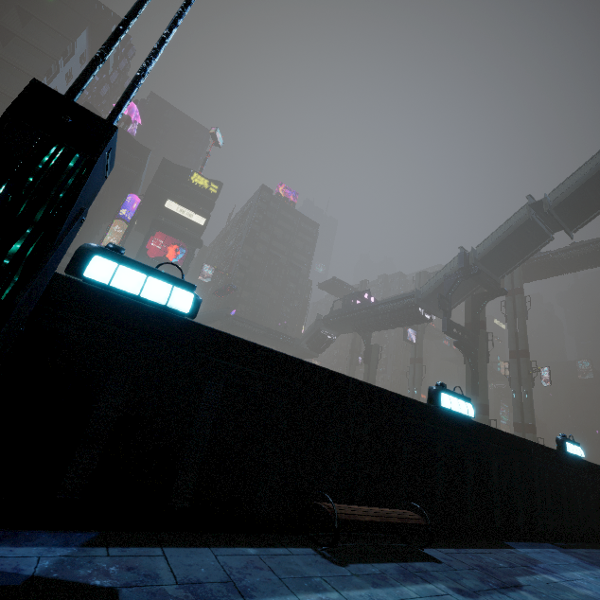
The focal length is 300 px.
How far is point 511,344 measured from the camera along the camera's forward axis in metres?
40.4

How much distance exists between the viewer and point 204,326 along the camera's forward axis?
11.7ft

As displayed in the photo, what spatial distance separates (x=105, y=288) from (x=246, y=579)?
2.87 metres

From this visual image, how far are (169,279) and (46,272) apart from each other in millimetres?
1294

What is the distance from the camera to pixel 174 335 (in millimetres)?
3358

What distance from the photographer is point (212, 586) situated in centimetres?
214

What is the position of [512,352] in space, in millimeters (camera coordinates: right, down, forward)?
(27922, 6867, 39960)

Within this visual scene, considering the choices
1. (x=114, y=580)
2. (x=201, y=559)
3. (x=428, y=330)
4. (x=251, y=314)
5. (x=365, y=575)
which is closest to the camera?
(x=114, y=580)

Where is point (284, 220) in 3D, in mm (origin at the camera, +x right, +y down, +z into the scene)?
(-3810, -19306, 72777)

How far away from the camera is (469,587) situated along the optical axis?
3.16 metres

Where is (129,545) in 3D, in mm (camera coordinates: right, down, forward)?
(-1377, 1974, 2434)

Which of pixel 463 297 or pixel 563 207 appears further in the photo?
pixel 463 297

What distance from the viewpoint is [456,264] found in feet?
108

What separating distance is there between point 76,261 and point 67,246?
2.07 ft

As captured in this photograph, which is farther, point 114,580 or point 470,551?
point 470,551

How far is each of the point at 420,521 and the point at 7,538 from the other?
414 cm

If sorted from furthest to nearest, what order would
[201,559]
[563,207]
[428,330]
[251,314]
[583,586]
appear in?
[428,330], [251,314], [563,207], [583,586], [201,559]

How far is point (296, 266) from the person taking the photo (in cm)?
6943

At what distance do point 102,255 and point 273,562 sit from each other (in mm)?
3382

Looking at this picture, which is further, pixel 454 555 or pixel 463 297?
pixel 463 297

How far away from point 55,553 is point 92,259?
2.40 metres

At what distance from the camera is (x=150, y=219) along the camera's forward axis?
6214 cm

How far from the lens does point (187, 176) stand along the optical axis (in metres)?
60.4
